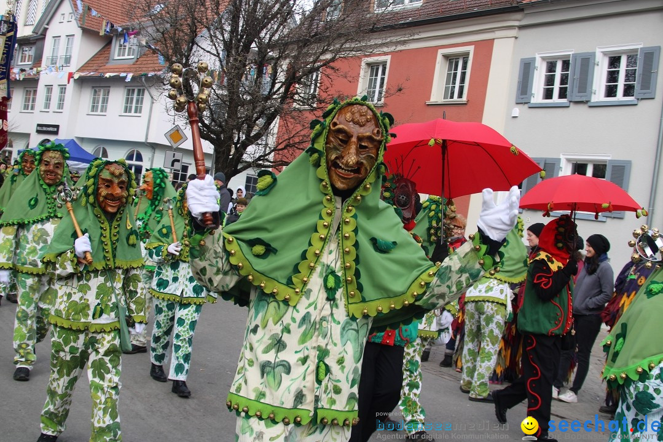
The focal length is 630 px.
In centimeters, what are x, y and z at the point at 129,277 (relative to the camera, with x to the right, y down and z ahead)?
(-159, 45, 495)

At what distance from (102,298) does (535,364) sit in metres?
3.68

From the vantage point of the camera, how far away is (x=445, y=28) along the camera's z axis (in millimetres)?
18324

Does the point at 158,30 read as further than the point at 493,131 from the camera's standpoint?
Yes

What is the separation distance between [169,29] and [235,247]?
48.7 ft

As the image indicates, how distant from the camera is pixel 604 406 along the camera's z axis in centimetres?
748

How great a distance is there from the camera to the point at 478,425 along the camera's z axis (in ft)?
20.5

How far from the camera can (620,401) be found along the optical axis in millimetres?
3732

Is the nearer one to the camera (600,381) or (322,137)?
(322,137)

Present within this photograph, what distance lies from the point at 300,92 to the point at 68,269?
13.4 meters

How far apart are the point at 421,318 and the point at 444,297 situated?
11.1 inches

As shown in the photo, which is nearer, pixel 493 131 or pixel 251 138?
pixel 493 131

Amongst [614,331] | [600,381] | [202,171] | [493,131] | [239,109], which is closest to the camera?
[202,171]

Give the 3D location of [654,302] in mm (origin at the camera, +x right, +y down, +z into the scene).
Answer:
(1860, 467, 3615)

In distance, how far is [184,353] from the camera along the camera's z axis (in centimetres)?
604

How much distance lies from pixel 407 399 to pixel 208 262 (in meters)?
3.31

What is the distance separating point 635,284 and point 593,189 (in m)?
1.93

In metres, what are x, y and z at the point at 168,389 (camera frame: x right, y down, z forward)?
(-1.63, 1.68, 6.28)

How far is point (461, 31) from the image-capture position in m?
17.9

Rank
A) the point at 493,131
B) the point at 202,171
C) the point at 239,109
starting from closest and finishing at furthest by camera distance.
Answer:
the point at 202,171 < the point at 493,131 < the point at 239,109

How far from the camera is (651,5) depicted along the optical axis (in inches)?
556

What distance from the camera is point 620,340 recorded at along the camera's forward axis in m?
3.84

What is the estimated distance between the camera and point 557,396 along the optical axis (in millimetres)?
7660
